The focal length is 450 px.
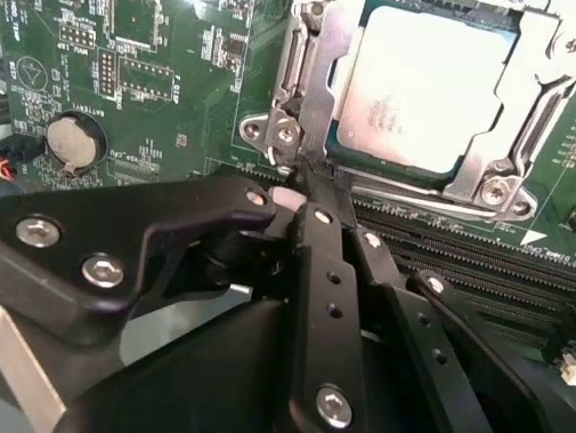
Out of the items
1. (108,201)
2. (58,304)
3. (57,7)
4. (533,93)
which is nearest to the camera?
(58,304)

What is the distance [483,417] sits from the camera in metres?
0.074

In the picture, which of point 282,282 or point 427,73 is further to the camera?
point 427,73

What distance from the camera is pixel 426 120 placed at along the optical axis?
135 mm

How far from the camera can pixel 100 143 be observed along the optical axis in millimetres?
169

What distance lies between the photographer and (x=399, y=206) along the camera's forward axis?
15.9 centimetres

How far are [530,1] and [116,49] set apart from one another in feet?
0.417

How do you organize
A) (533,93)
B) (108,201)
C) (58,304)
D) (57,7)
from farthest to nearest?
(57,7), (533,93), (108,201), (58,304)

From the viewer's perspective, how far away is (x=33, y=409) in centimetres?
6.4

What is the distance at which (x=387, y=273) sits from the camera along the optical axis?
0.114 metres

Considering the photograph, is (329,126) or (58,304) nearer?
(58,304)

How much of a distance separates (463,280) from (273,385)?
0.388ft

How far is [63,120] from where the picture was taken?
0.163 m

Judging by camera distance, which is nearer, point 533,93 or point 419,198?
point 533,93

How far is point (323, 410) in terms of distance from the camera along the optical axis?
0.061 m

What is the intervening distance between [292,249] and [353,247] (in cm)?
2.3

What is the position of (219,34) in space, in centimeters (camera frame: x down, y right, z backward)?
(-5.8, -2.2, -14.2)

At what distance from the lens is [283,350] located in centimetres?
7.5

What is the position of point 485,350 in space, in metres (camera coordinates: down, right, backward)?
(0.029, 0.044, -0.100)

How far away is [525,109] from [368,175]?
49mm

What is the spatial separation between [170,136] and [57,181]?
5.9cm

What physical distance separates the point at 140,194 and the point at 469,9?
0.320 ft

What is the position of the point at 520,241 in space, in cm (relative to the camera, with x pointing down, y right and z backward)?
(0.9, 8.1, -15.7)
